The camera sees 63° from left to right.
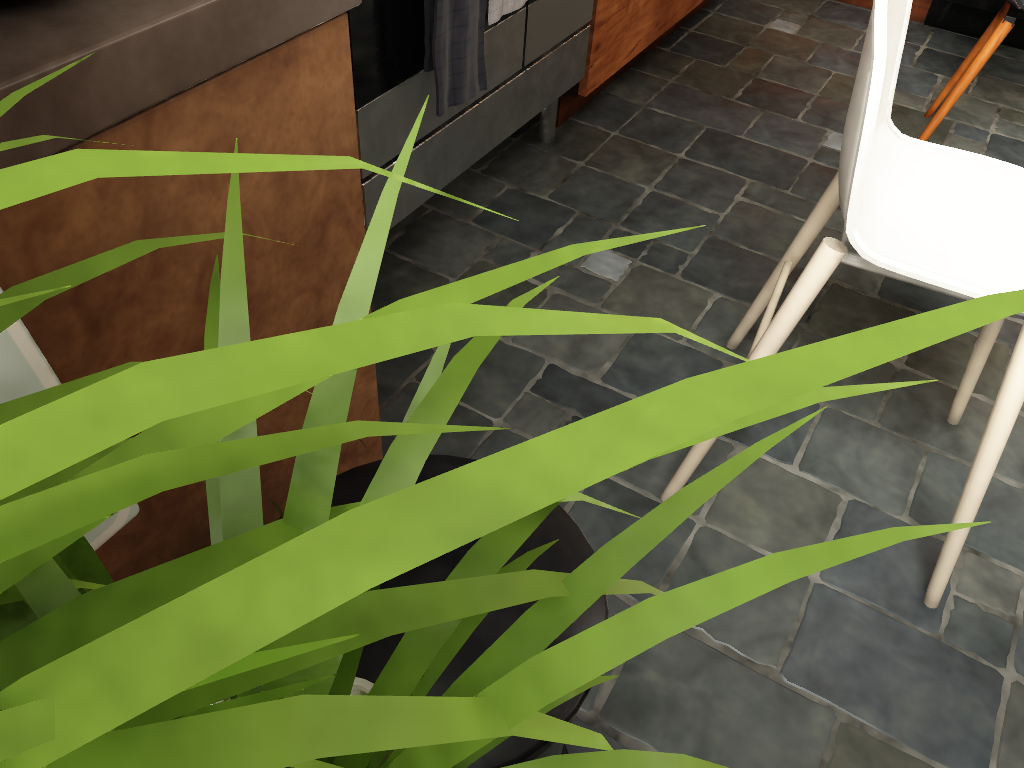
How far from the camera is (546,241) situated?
6.247 feet

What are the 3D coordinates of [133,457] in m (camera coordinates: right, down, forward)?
(-0.066, 0.013, 0.146)

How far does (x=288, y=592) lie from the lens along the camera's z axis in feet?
0.334

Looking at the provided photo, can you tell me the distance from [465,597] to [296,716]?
0.178ft

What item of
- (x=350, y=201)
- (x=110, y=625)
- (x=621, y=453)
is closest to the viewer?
(x=621, y=453)

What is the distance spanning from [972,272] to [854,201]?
0.576 ft

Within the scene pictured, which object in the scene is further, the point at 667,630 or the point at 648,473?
the point at 648,473

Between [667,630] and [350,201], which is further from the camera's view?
[350,201]

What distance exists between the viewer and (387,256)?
182.8 centimetres

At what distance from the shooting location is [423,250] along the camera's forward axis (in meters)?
1.851

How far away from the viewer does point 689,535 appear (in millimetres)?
1360

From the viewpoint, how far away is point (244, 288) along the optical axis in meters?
0.237

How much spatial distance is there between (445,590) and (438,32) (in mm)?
1339

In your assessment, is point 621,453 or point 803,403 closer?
point 621,453

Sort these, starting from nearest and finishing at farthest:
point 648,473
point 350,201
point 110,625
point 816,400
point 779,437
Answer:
point 110,625 < point 816,400 < point 779,437 < point 350,201 < point 648,473

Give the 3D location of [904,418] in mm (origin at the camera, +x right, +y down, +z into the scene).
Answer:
(739, 65, 1574)

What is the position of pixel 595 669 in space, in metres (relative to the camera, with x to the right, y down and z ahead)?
(0.017, 0.058, 0.169)

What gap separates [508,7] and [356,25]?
1.198 feet

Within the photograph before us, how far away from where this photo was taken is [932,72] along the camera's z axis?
2.668 m

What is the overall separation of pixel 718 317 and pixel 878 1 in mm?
879

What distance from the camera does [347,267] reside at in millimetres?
740

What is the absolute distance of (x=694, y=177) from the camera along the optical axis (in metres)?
2.134

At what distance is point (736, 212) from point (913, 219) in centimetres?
95.1
